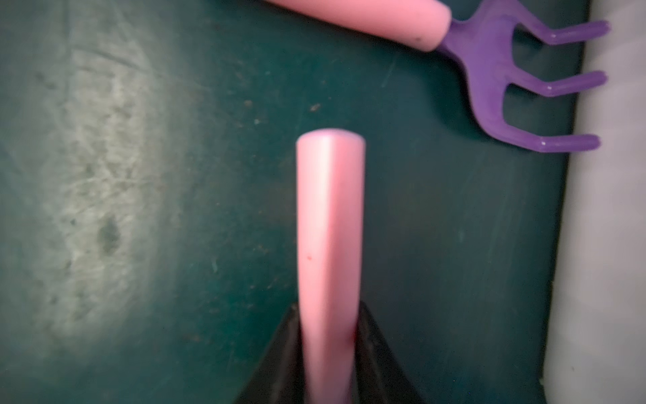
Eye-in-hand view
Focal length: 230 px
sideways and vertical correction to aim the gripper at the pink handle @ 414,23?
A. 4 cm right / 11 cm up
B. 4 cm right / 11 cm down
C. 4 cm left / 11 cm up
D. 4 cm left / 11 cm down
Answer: A.
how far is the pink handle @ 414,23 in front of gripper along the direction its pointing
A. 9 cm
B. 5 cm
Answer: B.
